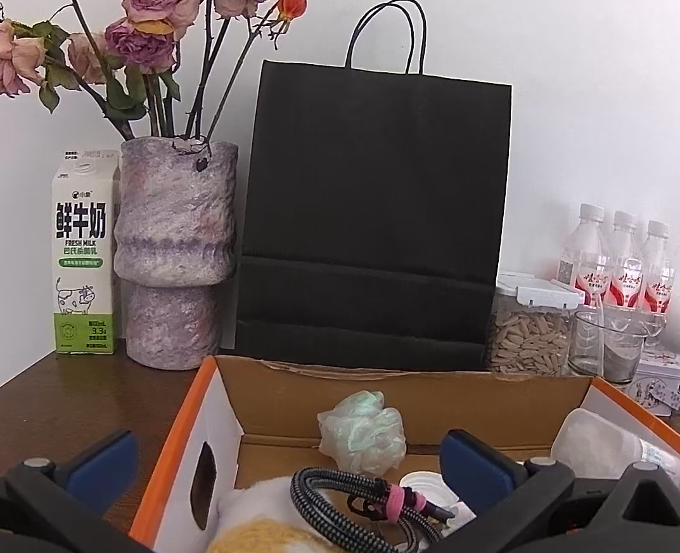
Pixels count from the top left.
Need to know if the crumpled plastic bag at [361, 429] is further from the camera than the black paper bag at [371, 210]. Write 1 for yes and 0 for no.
0
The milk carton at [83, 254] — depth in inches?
18.4 inches
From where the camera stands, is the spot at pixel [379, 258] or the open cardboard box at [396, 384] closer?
the open cardboard box at [396, 384]
